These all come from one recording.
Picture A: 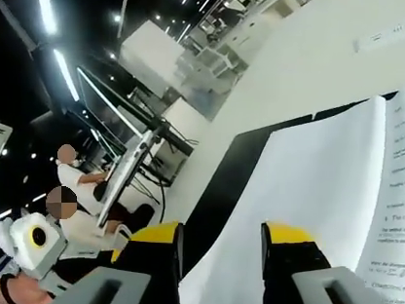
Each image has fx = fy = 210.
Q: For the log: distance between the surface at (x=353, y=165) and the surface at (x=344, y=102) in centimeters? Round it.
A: About 10 cm.
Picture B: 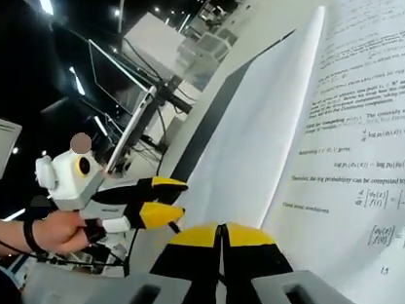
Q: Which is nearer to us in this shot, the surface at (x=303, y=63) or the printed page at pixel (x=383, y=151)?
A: The printed page at pixel (x=383, y=151).
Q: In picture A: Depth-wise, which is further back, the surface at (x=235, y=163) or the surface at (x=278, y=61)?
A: The surface at (x=278, y=61).
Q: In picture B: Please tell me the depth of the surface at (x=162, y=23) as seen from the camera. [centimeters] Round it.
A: About 415 cm.
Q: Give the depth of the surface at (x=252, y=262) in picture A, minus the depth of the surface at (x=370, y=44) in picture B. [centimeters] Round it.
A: 9 cm.
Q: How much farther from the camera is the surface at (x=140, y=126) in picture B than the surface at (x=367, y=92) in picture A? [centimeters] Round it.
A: 42 cm.
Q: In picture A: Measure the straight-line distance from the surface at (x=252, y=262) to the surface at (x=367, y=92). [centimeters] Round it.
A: About 23 cm.
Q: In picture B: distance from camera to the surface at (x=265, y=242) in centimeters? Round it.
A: About 9 cm.
